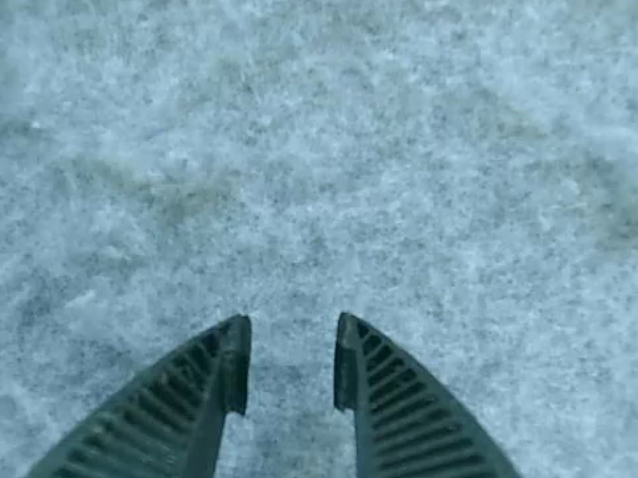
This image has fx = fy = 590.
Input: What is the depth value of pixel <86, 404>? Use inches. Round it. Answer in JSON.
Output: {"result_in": 5}
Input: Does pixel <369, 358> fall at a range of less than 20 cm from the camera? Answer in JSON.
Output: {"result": true}
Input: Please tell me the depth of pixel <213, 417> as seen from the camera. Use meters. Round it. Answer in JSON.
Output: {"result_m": 0.10}
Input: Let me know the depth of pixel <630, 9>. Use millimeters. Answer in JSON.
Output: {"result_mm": 144}
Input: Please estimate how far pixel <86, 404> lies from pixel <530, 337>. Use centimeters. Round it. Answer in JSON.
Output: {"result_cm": 10}
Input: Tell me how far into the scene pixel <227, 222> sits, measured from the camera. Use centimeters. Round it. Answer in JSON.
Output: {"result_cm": 14}
